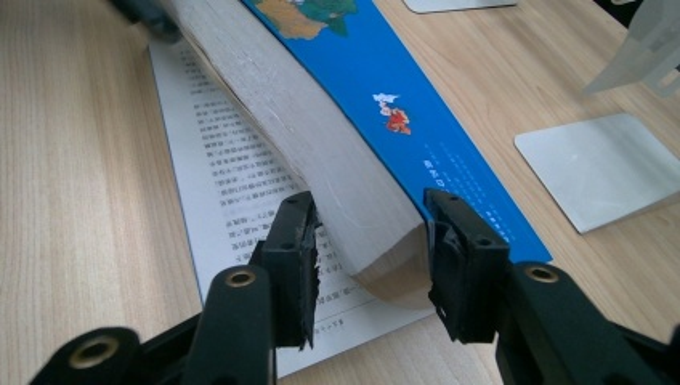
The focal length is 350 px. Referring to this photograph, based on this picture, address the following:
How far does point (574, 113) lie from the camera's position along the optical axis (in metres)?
0.294

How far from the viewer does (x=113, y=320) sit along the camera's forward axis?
158 mm

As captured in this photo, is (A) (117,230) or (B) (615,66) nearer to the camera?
(A) (117,230)

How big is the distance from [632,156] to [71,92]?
1.340 feet

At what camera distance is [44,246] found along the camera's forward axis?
170 millimetres

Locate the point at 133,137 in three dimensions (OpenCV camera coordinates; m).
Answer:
(-0.124, -0.033, 0.210)

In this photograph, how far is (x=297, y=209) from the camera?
0.093 m

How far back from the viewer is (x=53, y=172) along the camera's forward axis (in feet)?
0.622

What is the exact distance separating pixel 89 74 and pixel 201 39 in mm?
112

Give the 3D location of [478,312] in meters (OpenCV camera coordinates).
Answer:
(0.031, 0.026, 0.077)

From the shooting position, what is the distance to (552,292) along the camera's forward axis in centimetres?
6.2

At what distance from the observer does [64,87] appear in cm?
22.0

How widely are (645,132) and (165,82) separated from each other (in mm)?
384

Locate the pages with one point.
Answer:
(353, 217)

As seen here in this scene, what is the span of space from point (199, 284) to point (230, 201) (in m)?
0.049

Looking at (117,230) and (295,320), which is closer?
(295,320)

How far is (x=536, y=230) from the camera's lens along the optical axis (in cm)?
22.4

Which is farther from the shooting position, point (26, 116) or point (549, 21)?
point (549, 21)
